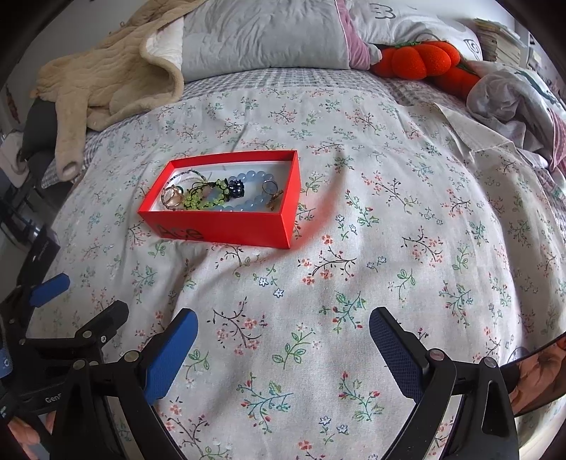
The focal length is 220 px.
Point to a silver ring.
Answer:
(269, 186)

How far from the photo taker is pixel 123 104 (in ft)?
1.74

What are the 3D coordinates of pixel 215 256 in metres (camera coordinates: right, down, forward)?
(-0.071, 0.008, 0.220)

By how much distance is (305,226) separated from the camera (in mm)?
242

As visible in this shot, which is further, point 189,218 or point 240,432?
point 189,218

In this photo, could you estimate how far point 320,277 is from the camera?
0.21 m

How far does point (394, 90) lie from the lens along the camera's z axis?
47.3 centimetres

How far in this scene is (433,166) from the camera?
0.27 metres

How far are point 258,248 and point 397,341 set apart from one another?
0.17 metres

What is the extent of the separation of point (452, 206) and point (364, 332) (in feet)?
0.71

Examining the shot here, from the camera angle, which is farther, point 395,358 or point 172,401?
point 172,401

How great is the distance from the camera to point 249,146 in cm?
32.8

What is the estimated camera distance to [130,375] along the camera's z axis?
5.2cm

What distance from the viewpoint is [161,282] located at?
22.9cm

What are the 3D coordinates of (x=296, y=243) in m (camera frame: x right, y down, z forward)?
(0.014, -0.006, 0.228)

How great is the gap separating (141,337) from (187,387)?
8.6 centimetres

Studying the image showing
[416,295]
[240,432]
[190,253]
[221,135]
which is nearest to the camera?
[240,432]

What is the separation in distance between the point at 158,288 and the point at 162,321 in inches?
1.62
